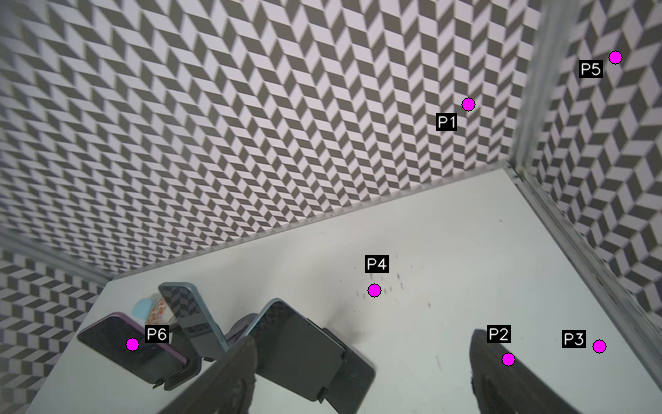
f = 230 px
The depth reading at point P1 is 41 centimeters.
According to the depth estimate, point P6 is 36 centimeters from the camera.
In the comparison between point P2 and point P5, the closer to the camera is point P2.
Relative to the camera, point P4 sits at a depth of 41 centimeters.
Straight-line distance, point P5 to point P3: 33 centimeters.
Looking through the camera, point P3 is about 29 centimeters away.
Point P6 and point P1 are 67 centimeters apart.
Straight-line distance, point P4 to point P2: 35 centimeters.
